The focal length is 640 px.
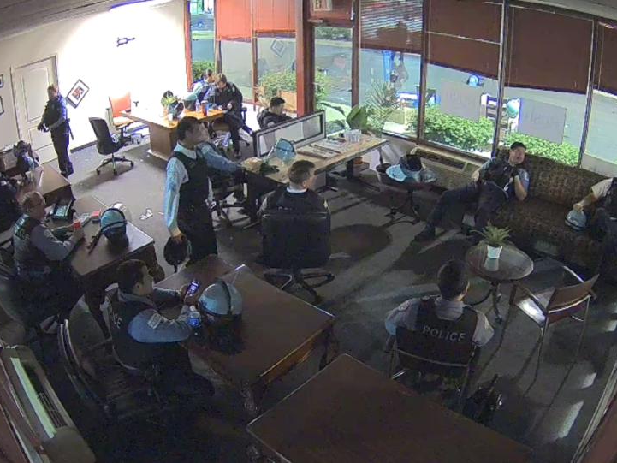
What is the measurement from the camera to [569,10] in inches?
263

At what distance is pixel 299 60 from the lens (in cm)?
984

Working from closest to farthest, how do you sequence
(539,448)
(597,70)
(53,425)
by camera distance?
(53,425) < (539,448) < (597,70)

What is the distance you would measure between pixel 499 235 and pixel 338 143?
3.12m

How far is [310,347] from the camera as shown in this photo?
13.9 feet

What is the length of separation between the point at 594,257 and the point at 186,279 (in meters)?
4.18

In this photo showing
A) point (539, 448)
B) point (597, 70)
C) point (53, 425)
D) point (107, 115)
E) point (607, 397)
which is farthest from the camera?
point (107, 115)

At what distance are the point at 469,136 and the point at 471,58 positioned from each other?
0.99m

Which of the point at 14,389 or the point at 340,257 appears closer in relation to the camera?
the point at 14,389

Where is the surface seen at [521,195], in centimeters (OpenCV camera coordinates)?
(232, -39, 701)

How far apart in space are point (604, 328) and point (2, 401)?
5240 mm

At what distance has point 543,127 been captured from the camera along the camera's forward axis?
24.7 feet

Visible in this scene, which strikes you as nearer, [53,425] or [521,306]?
[53,425]

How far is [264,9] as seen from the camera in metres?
11.1

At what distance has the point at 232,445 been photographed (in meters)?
4.59

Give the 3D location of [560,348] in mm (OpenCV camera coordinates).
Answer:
(2181, 1017, 5587)

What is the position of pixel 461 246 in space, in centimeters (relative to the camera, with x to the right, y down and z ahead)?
(175, 17, 734)

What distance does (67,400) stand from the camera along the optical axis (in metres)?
5.09

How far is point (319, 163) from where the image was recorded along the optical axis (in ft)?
24.9

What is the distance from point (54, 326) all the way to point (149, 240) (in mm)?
1331

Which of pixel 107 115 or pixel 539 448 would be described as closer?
pixel 539 448

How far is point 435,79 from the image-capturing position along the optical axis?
8489 millimetres

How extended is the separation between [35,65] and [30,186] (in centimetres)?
326
